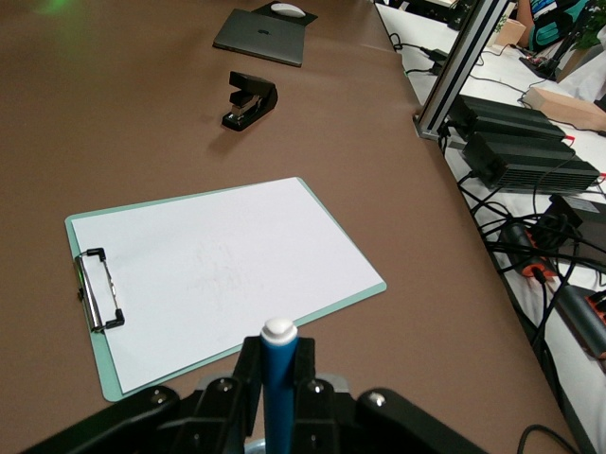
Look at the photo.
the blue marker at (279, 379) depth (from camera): 14.6 cm.
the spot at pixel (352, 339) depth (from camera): 38.2 cm.
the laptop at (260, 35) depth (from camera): 94.0 cm.
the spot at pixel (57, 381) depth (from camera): 28.8 cm.
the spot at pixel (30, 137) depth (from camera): 48.0 cm.
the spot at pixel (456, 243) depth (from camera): 54.0 cm.
